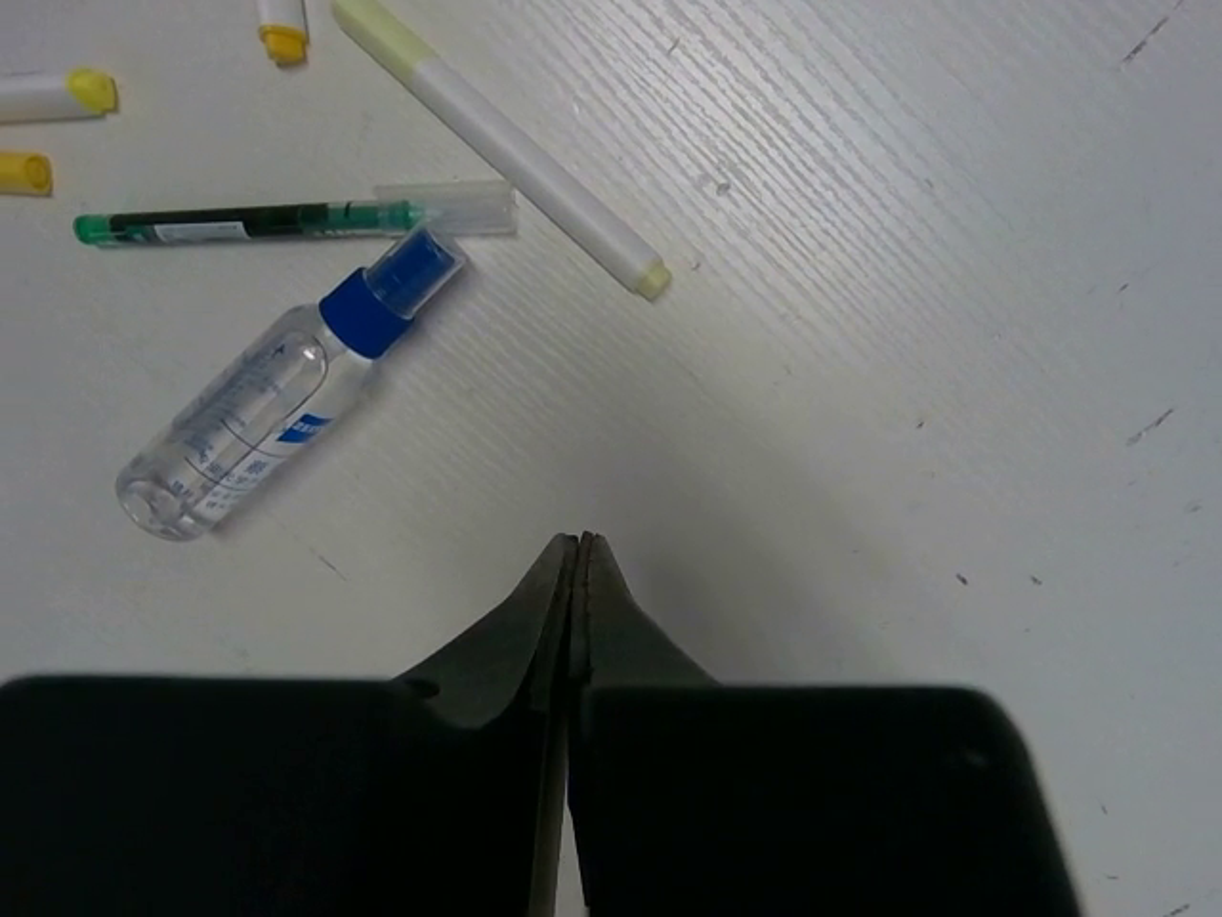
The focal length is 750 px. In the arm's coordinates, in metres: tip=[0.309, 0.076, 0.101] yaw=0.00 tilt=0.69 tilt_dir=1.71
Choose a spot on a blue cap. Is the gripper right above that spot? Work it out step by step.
Blue cap: pixel (371, 310)
Spot straight below the gripper: (624, 466)
Offset right in the image: about -0.070 m
Offset up in the image: about 0.048 m
Image right, in the arm's axes = (cos(yaw), sin(yaw)) = (cos(0.00), sin(0.00)) = (1.000, 0.000)
Image up, in the arm's axes = (-sin(yaw), cos(yaw)) = (0.000, 1.000)
Move = offset right * image right + offset up * image up = -0.070 * (1.000, 0.000) + 0.048 * (0.000, 1.000) = (-0.070, 0.048) m
Goal = tip + move = (0.309, 0.076) + (-0.070, 0.048) = (0.239, 0.124) m
Length of the move = sqrt((-0.070)^2 + 0.048^2) = 0.085 m
Lined up (within 0.02 m)? 0.085 >= 0.02, so no
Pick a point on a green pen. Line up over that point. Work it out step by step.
Green pen: pixel (461, 209)
Spot straight below the gripper: (624, 466)
Offset right in the image: about -0.049 m
Offset up in the image: about 0.078 m
Image right, in the arm's axes = (cos(yaw), sin(yaw)) = (cos(0.00), sin(0.00)) = (1.000, 0.000)
Image up, in the arm's axes = (-sin(yaw), cos(yaw)) = (0.000, 1.000)
Move = offset right * image right + offset up * image up = -0.049 * (1.000, 0.000) + 0.078 * (0.000, 1.000) = (-0.049, 0.078) m
Goal = tip + move = (0.309, 0.076) + (-0.049, 0.078) = (0.260, 0.154) m
Length of the move = sqrt((-0.049)^2 + 0.078^2) = 0.092 m
Lined up before the move (within 0.02 m)? 0.092 >= 0.02, so no
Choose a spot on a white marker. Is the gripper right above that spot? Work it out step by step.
White marker: pixel (79, 94)
Spot straight below the gripper: (624, 466)
Offset right in the image: about -0.165 m
Offset up in the image: about 0.112 m
Image right, in the arm's axes = (cos(yaw), sin(yaw)) = (cos(0.00), sin(0.00)) = (1.000, 0.000)
Image up, in the arm's axes = (-sin(yaw), cos(yaw)) = (0.000, 1.000)
Move = offset right * image right + offset up * image up = -0.165 * (1.000, 0.000) + 0.112 * (0.000, 1.000) = (-0.165, 0.112) m
Goal = tip + move = (0.309, 0.076) + (-0.165, 0.112) = (0.144, 0.188) m
Length of the move = sqrt((-0.165)^2 + 0.112^2) = 0.199 m
Lined up (within 0.02 m)? 0.199 >= 0.02, so no
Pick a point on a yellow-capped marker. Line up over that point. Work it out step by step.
Yellow-capped marker: pixel (31, 167)
Spot straight below the gripper: (624, 466)
Offset right in the image: about -0.187 m
Offset up in the image: about 0.092 m
Image right, in the arm's axes = (cos(yaw), sin(yaw)) = (cos(0.00), sin(0.00)) = (1.000, 0.000)
Image up, in the arm's axes = (-sin(yaw), cos(yaw)) = (0.000, 1.000)
Move = offset right * image right + offset up * image up = -0.187 * (1.000, 0.000) + 0.092 * (0.000, 1.000) = (-0.187, 0.092) m
Goal = tip + move = (0.309, 0.076) + (-0.187, 0.092) = (0.122, 0.168) m
Length of the move = sqrt((-0.187)^2 + 0.092^2) = 0.208 m
Lined up before the move (within 0.02 m)? 0.208 >= 0.02, so no
